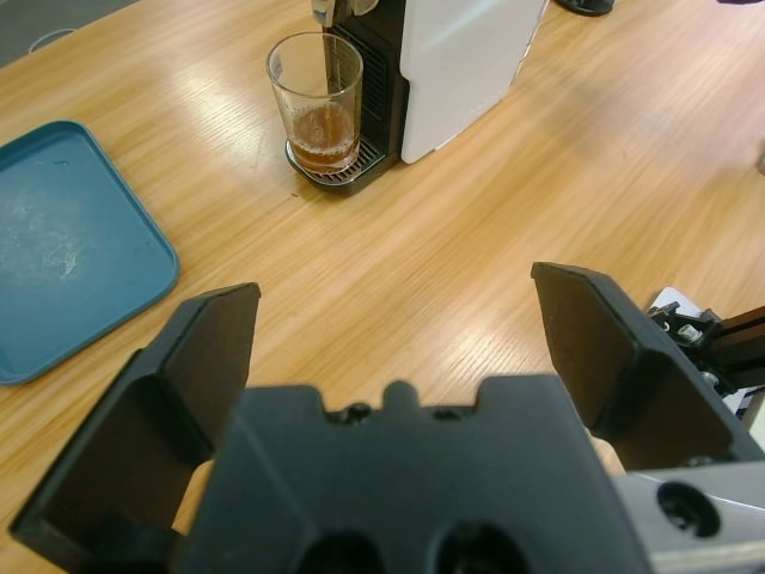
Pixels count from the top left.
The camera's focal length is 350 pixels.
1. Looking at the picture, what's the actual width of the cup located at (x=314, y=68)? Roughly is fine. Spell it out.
Six centimetres.
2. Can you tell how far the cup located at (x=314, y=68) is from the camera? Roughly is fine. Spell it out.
Thirty-one centimetres.
